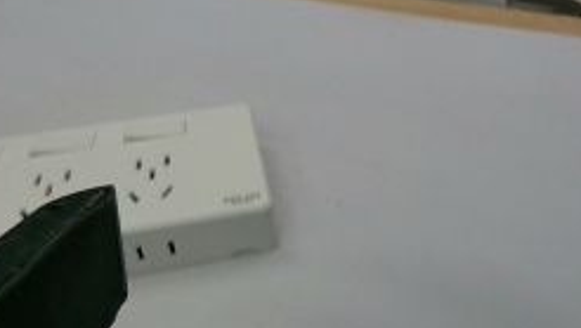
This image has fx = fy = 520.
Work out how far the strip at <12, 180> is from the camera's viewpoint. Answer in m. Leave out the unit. 0.230
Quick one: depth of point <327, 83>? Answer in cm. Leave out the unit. 33.2
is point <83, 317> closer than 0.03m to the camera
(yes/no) No
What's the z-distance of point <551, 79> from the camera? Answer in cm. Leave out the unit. 31.7
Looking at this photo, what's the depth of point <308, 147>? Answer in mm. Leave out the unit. 277
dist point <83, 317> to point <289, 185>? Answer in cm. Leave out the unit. 17.5
